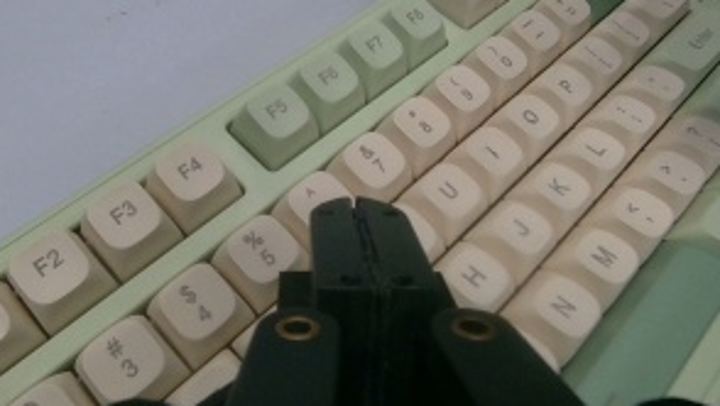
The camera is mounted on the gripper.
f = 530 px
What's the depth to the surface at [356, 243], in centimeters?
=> It's roughly 8.8 centimeters from the lens.
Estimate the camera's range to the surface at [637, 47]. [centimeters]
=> I'd estimate 19.1 centimeters.
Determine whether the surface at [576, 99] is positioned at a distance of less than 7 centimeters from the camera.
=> Nope.
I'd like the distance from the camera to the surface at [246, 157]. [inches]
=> I'd say 5.8 inches.
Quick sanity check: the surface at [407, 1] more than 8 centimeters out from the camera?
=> Yep.
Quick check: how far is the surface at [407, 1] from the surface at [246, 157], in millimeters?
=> Looks like 76 millimeters.
